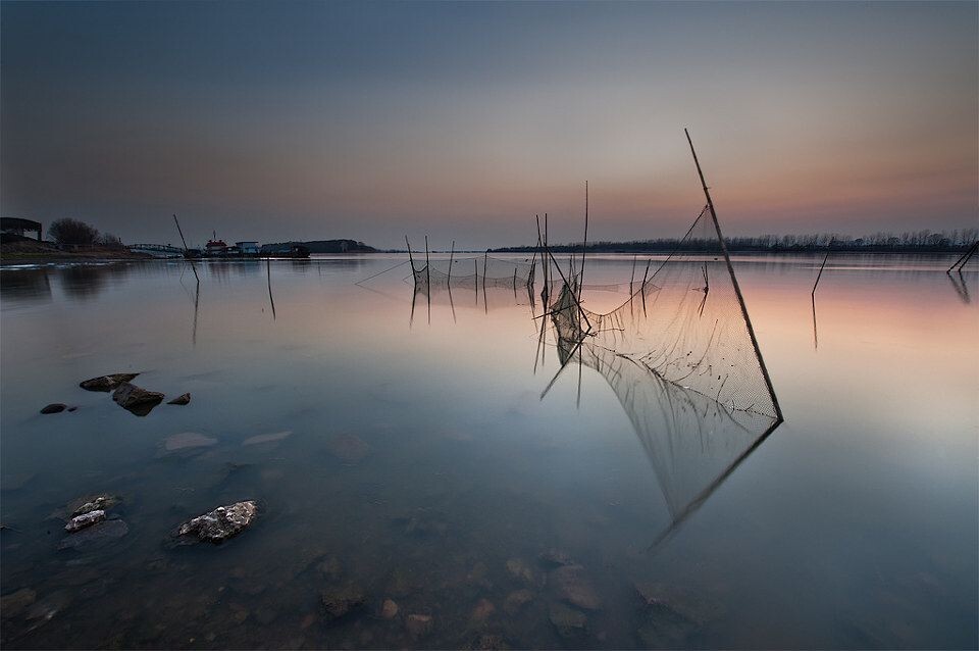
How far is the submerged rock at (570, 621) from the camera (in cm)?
236.7
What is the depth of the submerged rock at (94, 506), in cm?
323.0
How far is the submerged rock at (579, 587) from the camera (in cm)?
261.1
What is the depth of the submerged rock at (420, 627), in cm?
231.6
